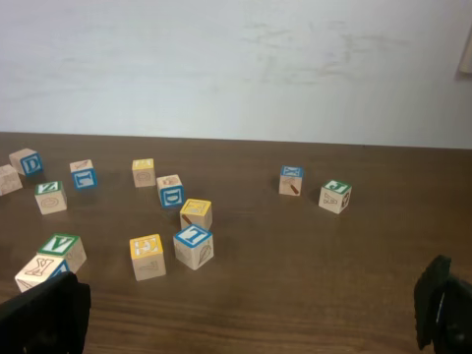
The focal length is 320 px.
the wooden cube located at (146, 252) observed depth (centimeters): 32
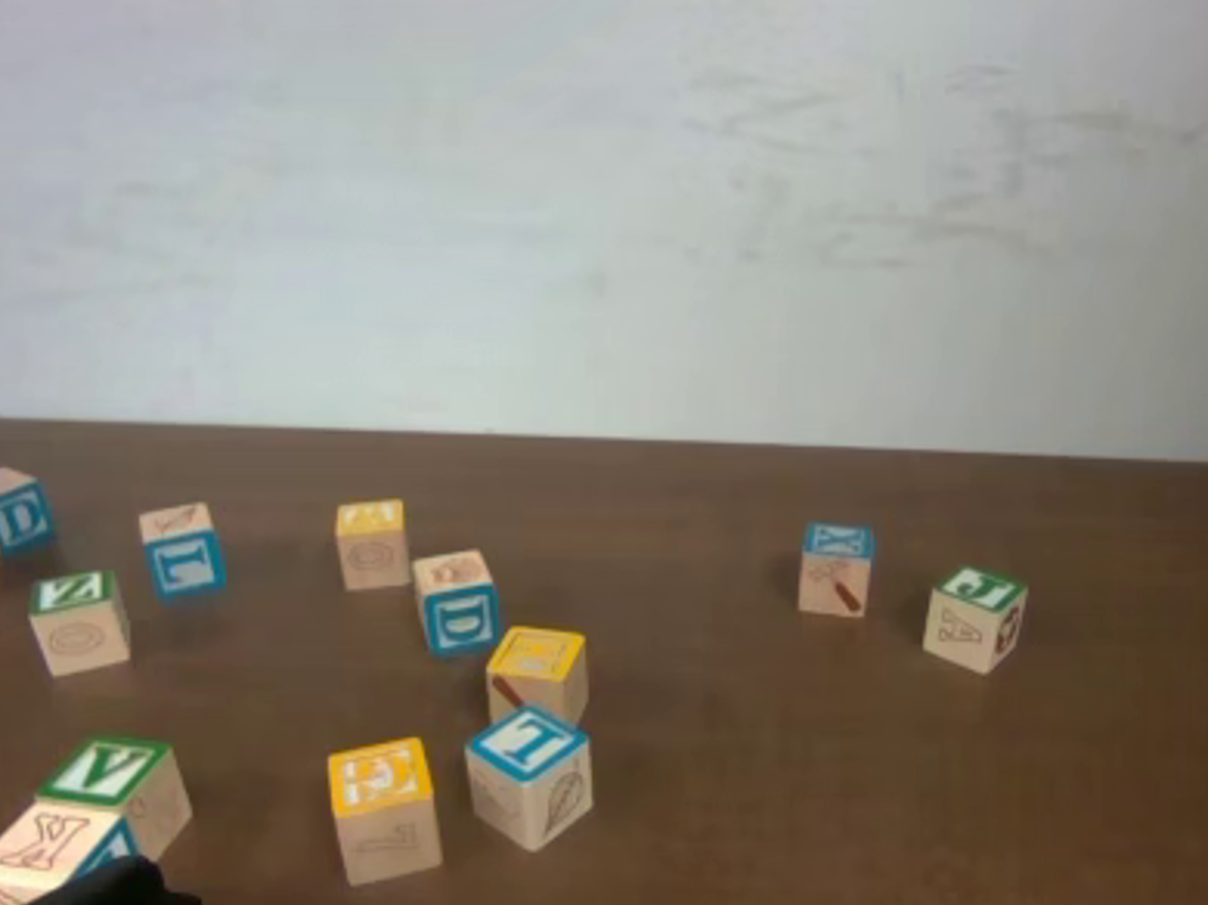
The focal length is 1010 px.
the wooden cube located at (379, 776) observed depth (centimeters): 32
